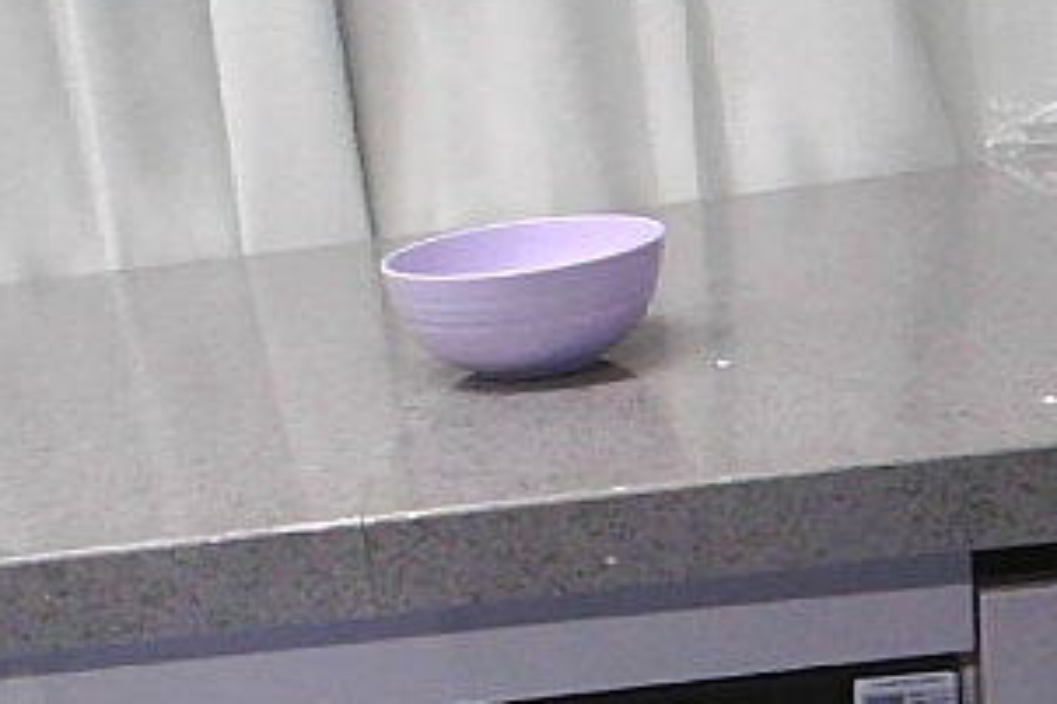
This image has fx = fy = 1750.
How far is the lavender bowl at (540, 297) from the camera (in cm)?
78.9
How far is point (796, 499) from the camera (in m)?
0.641
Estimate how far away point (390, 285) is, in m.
0.800
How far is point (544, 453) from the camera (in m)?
0.697
